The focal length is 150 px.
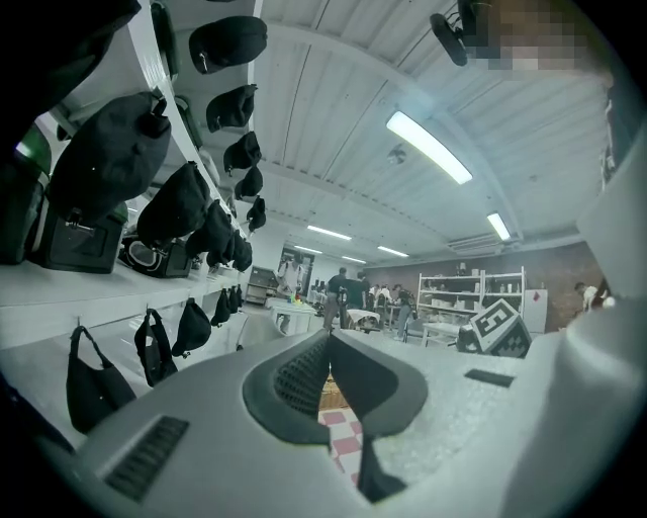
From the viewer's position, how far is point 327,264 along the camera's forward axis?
4.653 metres

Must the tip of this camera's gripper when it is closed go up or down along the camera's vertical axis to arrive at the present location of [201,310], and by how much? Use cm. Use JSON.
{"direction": "down", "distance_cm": 17.3}

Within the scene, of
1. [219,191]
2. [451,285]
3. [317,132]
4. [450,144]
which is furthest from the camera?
[451,285]

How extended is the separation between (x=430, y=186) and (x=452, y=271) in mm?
2922

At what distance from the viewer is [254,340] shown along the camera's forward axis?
1.079 m

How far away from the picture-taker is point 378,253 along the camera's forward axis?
4.731 m

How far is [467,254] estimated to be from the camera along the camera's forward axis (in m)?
3.343

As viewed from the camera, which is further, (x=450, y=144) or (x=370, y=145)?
(x=370, y=145)

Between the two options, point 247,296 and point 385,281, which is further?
point 385,281

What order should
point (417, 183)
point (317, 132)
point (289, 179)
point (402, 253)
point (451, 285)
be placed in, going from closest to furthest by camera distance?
point (317, 132) → point (417, 183) → point (289, 179) → point (451, 285) → point (402, 253)

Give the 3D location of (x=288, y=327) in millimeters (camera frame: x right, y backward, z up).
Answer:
(-655, -2577, -1297)

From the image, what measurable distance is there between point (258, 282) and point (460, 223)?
5.484 metres

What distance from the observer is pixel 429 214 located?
2.776 metres

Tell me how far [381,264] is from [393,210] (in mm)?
2486

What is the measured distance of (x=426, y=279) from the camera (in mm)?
4171

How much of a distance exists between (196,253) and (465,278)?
16.286 ft

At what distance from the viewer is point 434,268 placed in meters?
4.069

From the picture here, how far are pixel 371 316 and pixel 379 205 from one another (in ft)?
7.073

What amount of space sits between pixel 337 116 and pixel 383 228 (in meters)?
3.005

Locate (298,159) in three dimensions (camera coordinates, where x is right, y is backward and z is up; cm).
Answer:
(-39.6, -208.2, 146.6)

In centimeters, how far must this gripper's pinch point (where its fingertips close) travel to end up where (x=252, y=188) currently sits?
98.8

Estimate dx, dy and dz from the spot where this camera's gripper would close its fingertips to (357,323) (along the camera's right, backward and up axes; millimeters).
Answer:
(608, -2614, -1229)

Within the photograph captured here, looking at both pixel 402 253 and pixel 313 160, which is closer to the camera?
pixel 313 160

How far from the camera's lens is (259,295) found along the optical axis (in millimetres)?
4267

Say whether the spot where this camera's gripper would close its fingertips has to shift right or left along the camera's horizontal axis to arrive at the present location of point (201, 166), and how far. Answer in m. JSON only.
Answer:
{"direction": "left", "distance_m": 0.398}

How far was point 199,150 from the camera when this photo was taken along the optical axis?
50.3 cm

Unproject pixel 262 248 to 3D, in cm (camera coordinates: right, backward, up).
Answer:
(-189.3, -443.3, 22.3)
